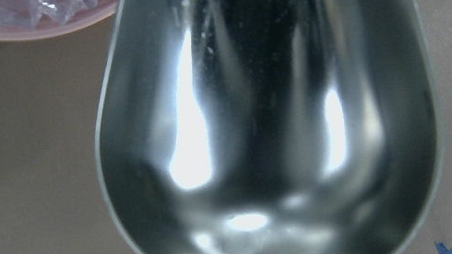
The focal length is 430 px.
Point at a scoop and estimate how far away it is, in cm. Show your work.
Position in the image: (267, 148)
Endpoints: (101, 181), (435, 181)
Span in pixels = 435 - 101 = 334 px
True span ~ 12.4 cm
Depth = focal length * true span / span in pixels = 430 * 12.4 / 334 = 16.0 cm
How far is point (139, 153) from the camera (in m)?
0.157
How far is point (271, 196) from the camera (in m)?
0.151
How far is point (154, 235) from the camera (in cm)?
14.8
